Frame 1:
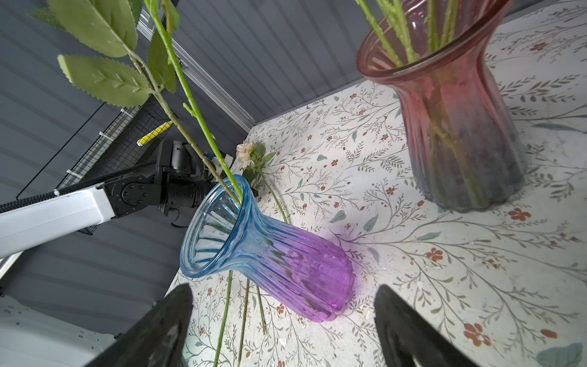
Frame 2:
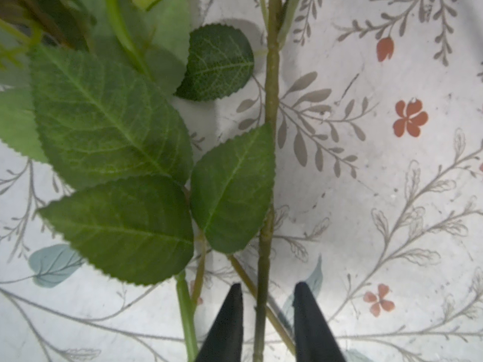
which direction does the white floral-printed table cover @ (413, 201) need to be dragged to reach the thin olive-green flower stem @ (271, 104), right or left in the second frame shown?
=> Left.
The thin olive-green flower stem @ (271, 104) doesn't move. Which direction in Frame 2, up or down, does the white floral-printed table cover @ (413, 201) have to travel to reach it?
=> Up.
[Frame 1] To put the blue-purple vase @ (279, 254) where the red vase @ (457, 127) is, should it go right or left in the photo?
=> Right.
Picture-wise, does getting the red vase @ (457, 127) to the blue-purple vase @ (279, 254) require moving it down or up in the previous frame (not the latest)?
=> Down.
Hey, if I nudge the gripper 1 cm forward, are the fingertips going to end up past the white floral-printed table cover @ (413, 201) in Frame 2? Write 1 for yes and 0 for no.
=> 0
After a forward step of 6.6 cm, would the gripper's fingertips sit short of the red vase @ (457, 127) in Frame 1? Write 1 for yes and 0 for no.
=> 1
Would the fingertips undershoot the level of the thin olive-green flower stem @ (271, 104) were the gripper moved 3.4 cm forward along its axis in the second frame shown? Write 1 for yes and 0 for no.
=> 1
